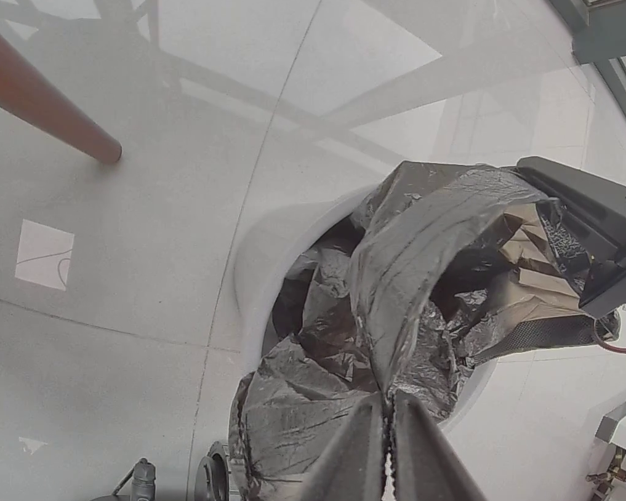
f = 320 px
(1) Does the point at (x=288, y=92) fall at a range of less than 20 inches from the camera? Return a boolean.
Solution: True
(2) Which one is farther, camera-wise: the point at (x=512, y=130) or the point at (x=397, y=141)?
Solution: The point at (x=512, y=130) is further.
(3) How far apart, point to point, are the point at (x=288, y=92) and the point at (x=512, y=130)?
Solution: About 18.8 inches.
